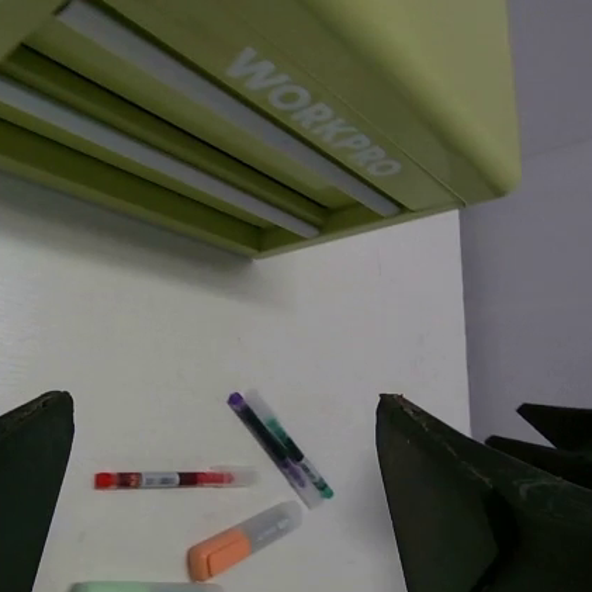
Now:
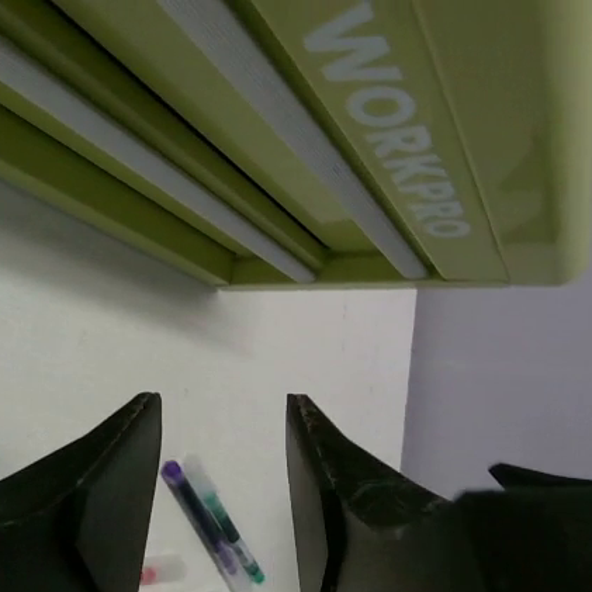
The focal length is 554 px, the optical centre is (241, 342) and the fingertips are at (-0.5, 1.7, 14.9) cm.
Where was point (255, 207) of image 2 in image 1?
[258, 185]
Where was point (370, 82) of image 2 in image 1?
[275, 85]
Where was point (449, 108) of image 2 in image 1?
[329, 89]
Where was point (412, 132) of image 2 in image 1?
[318, 108]
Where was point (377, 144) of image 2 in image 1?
[300, 119]
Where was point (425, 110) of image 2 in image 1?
[316, 93]
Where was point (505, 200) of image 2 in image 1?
[407, 138]
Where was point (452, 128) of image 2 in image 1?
[338, 101]
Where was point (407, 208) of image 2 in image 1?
[348, 159]
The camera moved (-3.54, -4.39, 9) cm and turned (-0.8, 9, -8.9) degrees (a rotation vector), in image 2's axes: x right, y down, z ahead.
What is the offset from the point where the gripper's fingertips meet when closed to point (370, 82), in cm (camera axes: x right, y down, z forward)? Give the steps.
Match in image 1: (275, 85)
Lens distortion: small
Corrected for the turn = (275, 85) rotated by (0.8, -9, 8.9) degrees = (228, 78)
Shift in x = 228 - 370 = -142 px
Pixels from centre = 228 - 241 = -13 px
Depth = (focal length × move right - pixels from centre × move ahead) / shift = (554 × (-3.54) - (-13) × 9) / (-142) = (-1961.16 - (-117)) / (-142) = -1844.16 / (-142) = 13.0 cm
Right of the camera = (x - centre x) × depth / focal length = (370 - 241) × 13.0 / 554 = 3.0 cm
Down from the camera = (y - centre y) × depth / focal length = (82 - 342) × 13.0 / 554 = -6.1 cm
Offset = (right, down, depth) - fingertips = (3.0, -6.1, 13.0) - (-0.5, 1.7, 14.9) = (3.5, -7.8, -1.9) cm
Is that point where the fingertips would close? no
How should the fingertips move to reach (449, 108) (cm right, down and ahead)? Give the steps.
Match in image 1: (329, 89)
Lens distortion: small
Corrected for the turn = (329, 89) rotated by (0.8, -9, 8.9) degrees = (280, 94)
Shift in x = 280 - 449 = -169 px
Pixels from centre = 280 - 241 = 39 px
Depth = (focal length × move right - pixels from centre × move ahead) / shift = (554 × (-3.54) - 39 × 9) / (-169) = (-1961.16 - 351) / (-169) = -2312.16 / (-169) = 13.7 cm
Right of the camera = (x - centre x) × depth / focal length = (449 - 241) × 13.7 / 554 = 5.1 cm
Down from the camera = (y - centre y) × depth / focal length = (108 - 342) × 13.7 / 554 = -5.8 cm
Offset = (right, down, depth) - fingertips = (5.1, -5.8, 13.7) - (-0.5, 1.7, 14.9) = (5.6, -7.5, -1.2) cm
Is that point where the fingertips would close? no
